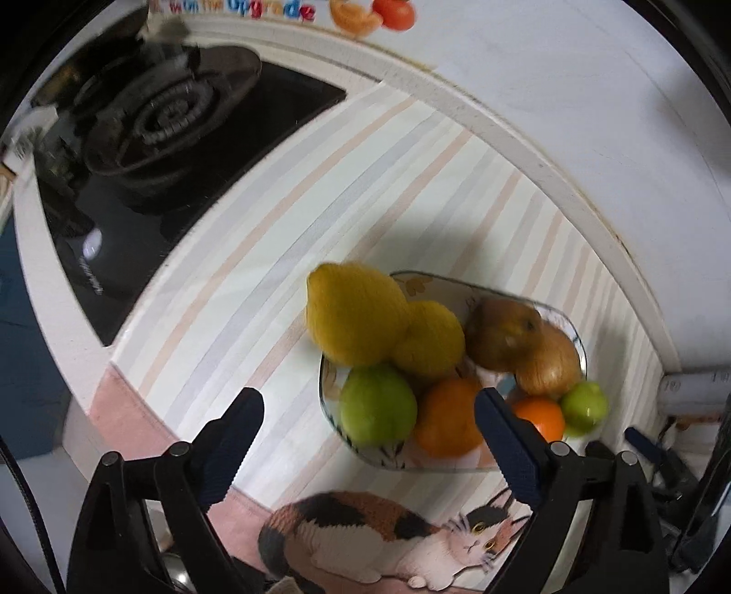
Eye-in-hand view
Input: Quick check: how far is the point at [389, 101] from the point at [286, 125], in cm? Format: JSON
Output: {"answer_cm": 13.5}
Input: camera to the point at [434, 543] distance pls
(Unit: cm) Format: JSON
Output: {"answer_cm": 21.1}
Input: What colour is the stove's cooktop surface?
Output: The cooktop surface is black.
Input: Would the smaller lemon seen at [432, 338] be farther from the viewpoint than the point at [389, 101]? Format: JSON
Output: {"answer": false}
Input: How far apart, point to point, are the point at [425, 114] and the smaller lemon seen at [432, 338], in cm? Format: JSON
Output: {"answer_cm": 29.1}
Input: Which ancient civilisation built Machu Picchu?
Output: The Inca
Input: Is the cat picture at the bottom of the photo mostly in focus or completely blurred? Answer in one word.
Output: Focused
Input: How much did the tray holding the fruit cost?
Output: Can't tell from a photo
